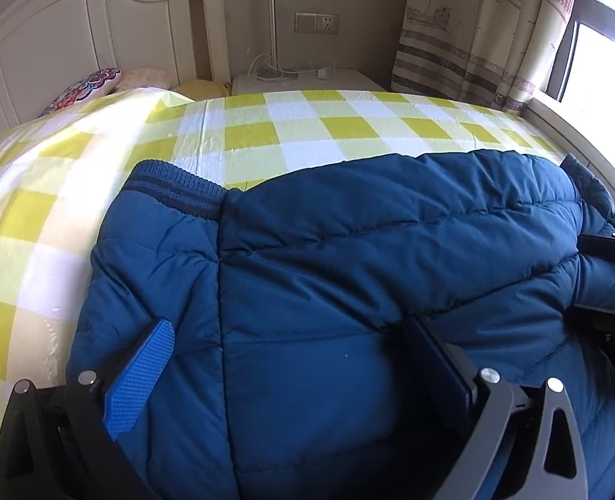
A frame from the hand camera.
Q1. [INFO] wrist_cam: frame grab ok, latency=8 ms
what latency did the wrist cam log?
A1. 8 ms

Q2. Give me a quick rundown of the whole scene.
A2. A blue quilted puffer garment fills most of the view, with dark gripper fingers up against it. Behind it is a bed with a yellow and white checked cover. Further back are a white bedside table with a cable on it, a wall outlet, and a striped curtain next to a window.

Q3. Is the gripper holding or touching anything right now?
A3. Its fingers appear to be touching the blue quilted garment.

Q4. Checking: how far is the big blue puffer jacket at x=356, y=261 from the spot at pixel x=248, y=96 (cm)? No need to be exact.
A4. 32

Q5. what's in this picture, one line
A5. A robot gripper's fingers against a blue puffer garment, in front of a bed with a yellow and white checked cover.

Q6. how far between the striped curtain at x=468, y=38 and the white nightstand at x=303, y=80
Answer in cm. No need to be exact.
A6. 57

